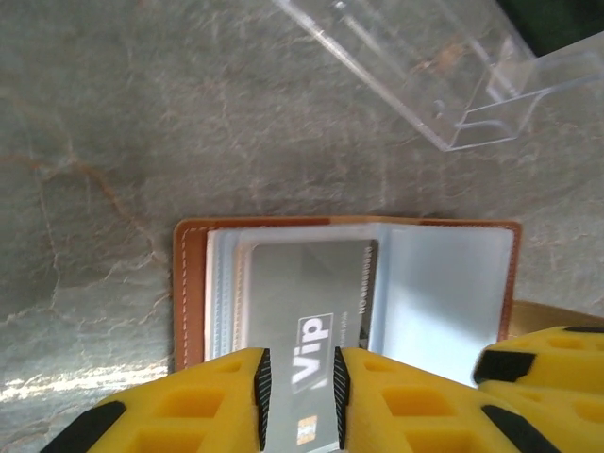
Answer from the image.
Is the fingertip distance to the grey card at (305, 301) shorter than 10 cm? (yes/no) Yes.
